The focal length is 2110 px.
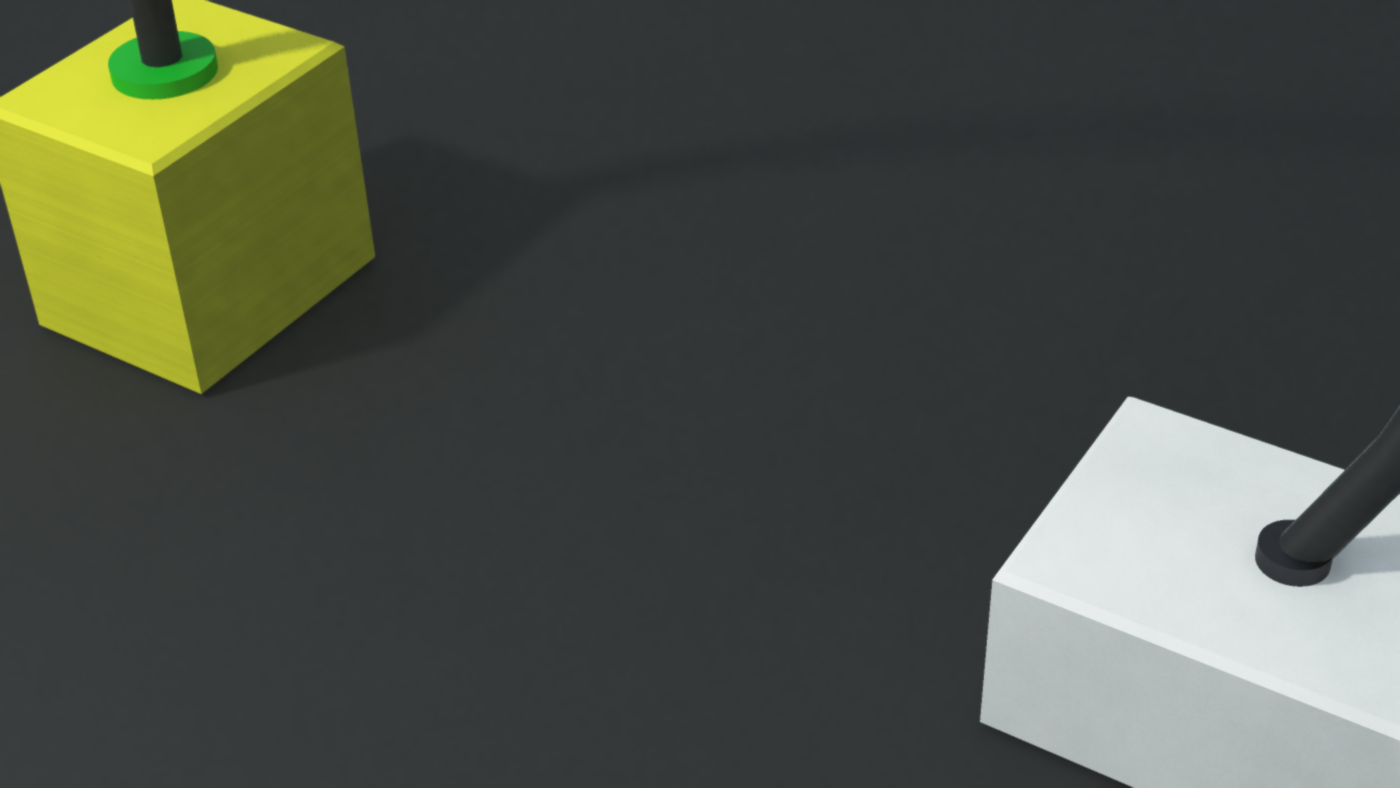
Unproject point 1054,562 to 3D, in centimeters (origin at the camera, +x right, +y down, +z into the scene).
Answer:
(8.0, 3.8, 47.5)

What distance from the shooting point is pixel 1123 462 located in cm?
50.1

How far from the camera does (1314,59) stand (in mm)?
742

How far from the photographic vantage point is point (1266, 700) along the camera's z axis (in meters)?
0.448

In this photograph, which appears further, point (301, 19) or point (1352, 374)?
point (301, 19)

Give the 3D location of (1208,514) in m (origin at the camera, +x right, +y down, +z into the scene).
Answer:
(0.117, 0.028, 0.486)

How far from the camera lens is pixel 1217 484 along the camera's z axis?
49.4 cm

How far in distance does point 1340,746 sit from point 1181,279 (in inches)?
8.93

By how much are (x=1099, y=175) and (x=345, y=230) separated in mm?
243

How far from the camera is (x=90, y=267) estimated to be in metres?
0.602

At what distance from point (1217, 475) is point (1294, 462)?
0.063 ft

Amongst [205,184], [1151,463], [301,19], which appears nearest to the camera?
[1151,463]

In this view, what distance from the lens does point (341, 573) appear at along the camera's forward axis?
0.551 m

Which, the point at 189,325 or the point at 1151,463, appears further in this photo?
the point at 189,325

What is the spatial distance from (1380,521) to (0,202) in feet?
1.465

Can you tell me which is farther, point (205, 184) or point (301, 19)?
point (301, 19)

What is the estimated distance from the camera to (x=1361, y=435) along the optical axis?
584 mm

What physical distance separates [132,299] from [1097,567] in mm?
288

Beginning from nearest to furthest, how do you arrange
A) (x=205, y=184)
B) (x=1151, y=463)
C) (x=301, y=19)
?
(x=1151, y=463)
(x=205, y=184)
(x=301, y=19)

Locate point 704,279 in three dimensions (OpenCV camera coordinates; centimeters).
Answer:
(0.1, -3.5, 64.9)

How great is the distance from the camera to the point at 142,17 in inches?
22.88

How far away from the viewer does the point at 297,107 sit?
1.977ft

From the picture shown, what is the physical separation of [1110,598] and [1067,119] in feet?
0.944
